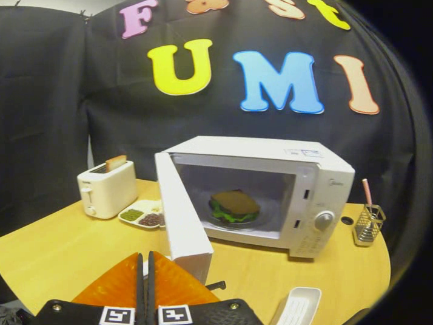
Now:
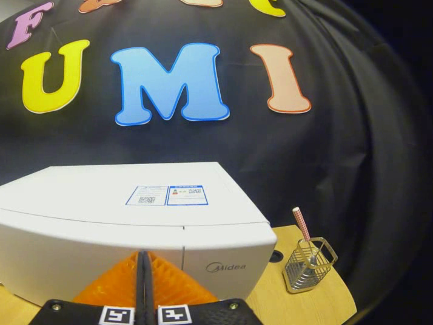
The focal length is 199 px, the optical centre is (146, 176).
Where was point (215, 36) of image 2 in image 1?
[306, 45]
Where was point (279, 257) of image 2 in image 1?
[350, 222]
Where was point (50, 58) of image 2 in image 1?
[176, 50]
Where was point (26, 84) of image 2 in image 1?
[157, 71]
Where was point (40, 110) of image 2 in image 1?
[175, 93]
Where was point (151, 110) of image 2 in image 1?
[268, 101]
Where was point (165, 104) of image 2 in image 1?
[278, 98]
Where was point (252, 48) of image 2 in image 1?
[335, 58]
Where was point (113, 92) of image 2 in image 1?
[235, 84]
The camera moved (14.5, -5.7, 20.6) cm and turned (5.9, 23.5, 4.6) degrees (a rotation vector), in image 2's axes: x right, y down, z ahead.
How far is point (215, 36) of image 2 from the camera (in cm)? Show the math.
Same point in image 1: (306, 45)
Lens distortion: too large to triangulate
Estimated depth ≈ 45.8 cm
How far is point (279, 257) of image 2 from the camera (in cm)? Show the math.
Same point in image 1: (350, 222)
Lens distortion: too large to triangulate
Estimated depth ≈ 36.6 cm
